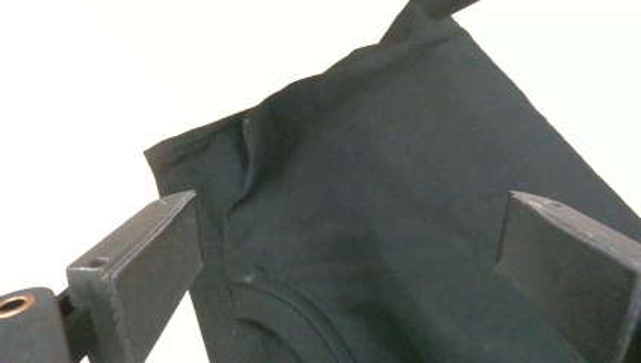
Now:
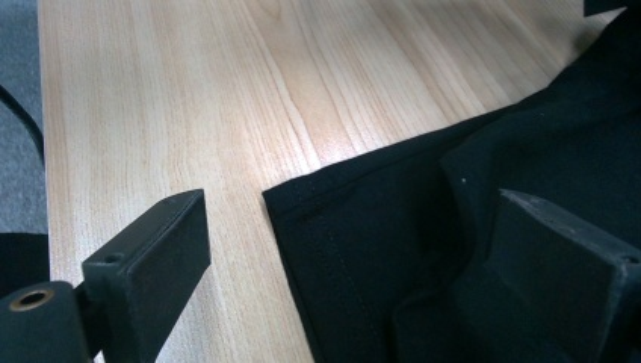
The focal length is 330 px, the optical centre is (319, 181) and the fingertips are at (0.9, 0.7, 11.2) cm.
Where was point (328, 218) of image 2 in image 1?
[187, 163]
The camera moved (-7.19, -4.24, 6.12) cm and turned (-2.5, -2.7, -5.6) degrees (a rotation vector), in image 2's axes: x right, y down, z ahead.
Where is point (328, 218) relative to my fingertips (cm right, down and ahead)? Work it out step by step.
Same point in image 1: (187, 163)
Lens distortion: small
With the camera's turn undone = (187, 163) rotated by (2.5, 2.7, 5.6) degrees = (207, 137)
Shift in x = 207 − 328 = -121 px
Pixels from centre = 207 − 319 = -112 px
Depth = (focal length × move right − pixels from centre × move ahead) / shift = (330 × (-7.19) − (-112) × 6.12) / (-121) = (-2372.7 − (-685.44)) / (-121) = -1687.26 / (-121) = 13.9 cm
Right of the camera = (x − centre x) × depth / focal length = (328 − 319) × 13.9 / 330 = 0.4 cm
Down from the camera = (y − centre y) × depth / focal length = (218 − 181) × 13.9 / 330 = 1.6 cm
Offset = (right, down, depth) − fingertips = (0.4, 1.6, 13.9) − (0.9, 0.7, 11.2) = (-0.5, 0.9, 2.7) cm
Between the fingers? no
